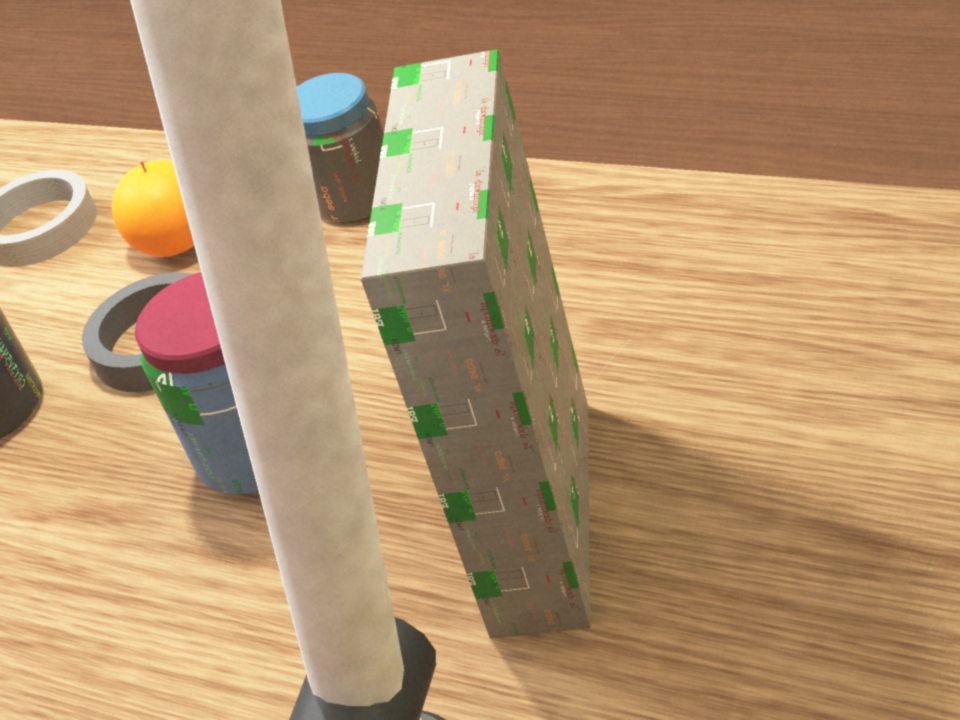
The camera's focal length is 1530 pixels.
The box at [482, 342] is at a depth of 693 mm.
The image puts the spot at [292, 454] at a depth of 564 mm.
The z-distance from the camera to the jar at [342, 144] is 1110 mm.
